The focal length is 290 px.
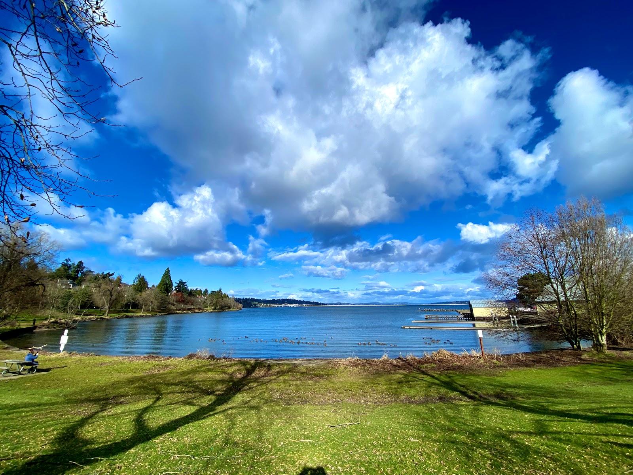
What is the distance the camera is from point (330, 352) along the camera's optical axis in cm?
3116

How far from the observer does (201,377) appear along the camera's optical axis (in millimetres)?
13336

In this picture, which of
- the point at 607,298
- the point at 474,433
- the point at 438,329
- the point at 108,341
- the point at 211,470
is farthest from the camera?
the point at 438,329

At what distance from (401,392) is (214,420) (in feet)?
23.1

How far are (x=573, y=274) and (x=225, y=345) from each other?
3708cm

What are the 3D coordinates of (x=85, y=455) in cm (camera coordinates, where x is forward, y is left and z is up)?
(555, 443, -417)

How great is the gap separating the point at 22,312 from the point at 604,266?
6671 cm

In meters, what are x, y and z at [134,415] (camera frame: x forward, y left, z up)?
(8.15, 5.13, -5.01)

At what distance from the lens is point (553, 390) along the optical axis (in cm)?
1102

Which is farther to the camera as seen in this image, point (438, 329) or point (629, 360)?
point (438, 329)

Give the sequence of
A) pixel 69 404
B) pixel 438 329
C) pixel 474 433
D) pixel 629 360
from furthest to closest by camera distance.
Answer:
pixel 438 329
pixel 629 360
pixel 69 404
pixel 474 433

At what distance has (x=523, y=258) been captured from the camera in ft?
73.0

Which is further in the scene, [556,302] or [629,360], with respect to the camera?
[556,302]

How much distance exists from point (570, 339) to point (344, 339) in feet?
94.1

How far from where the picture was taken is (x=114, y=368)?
15320mm

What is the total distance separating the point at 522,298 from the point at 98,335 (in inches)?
2309

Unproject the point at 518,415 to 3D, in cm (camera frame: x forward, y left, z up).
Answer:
(774, -541, -476)

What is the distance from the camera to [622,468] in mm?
4922

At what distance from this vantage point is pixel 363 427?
730 centimetres

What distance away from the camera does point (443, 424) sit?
24.1 ft

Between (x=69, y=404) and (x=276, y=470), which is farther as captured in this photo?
(x=69, y=404)

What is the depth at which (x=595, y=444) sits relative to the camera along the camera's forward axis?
5.67 metres

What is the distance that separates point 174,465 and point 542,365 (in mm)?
18524
